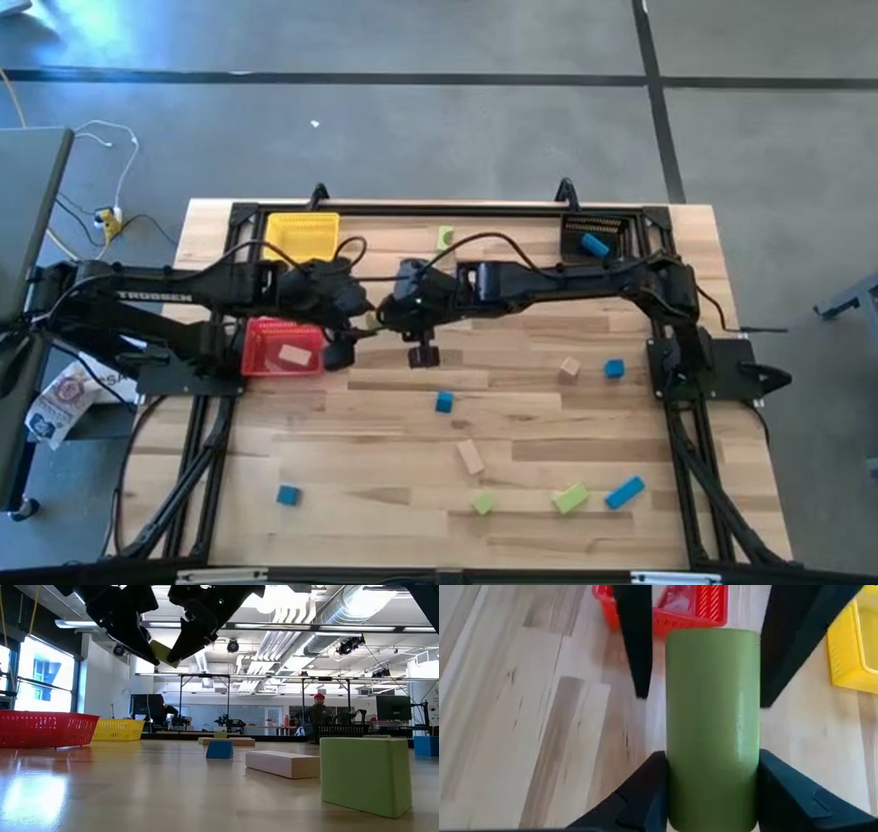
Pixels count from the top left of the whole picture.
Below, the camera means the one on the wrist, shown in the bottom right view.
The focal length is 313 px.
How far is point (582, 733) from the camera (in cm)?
25.9
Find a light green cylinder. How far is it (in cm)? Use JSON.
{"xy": [713, 702], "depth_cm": 8.8}
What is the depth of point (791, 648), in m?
0.098
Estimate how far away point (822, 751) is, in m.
0.308
